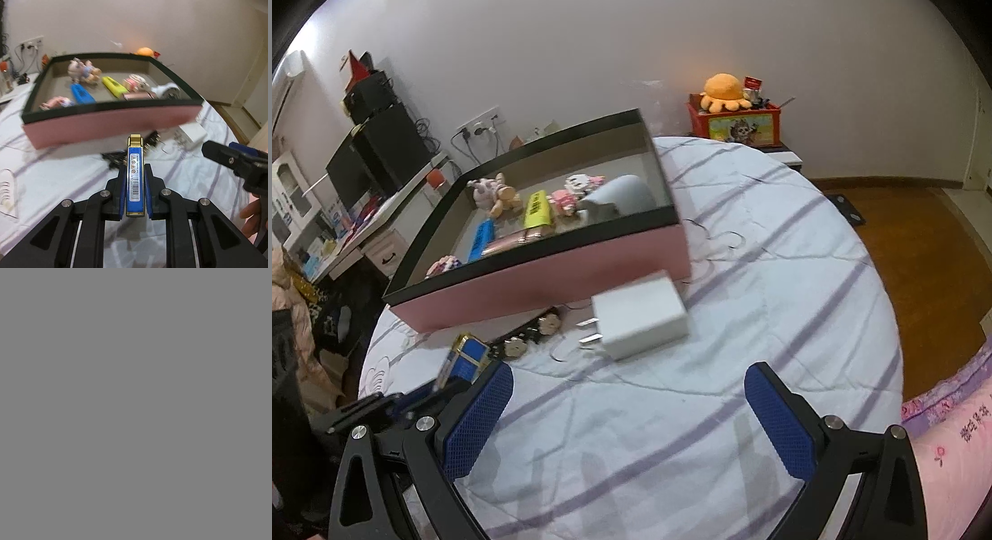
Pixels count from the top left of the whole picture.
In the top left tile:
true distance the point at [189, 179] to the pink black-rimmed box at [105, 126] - 5 inches
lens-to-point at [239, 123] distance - 79 inches
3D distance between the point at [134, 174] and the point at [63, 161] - 4 inches
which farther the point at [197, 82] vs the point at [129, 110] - the point at [197, 82]
